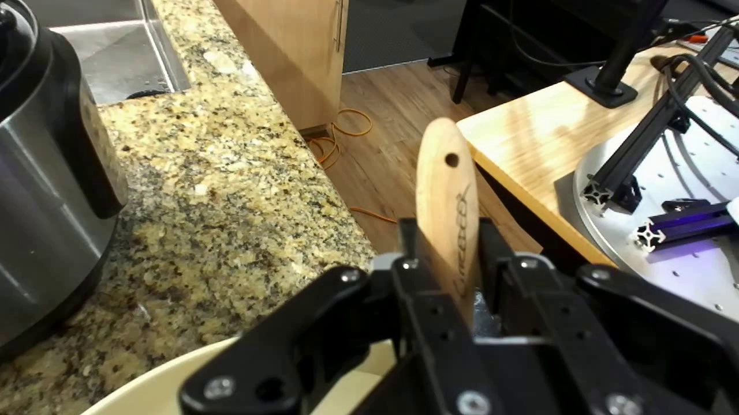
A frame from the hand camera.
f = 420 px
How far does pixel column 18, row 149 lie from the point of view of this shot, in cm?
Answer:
It's about 23.2 centimetres away.
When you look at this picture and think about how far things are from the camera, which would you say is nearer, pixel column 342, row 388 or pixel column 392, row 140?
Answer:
Pixel column 342, row 388 is nearer the lens.
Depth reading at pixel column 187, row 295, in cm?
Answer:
Close to 35.7 centimetres.
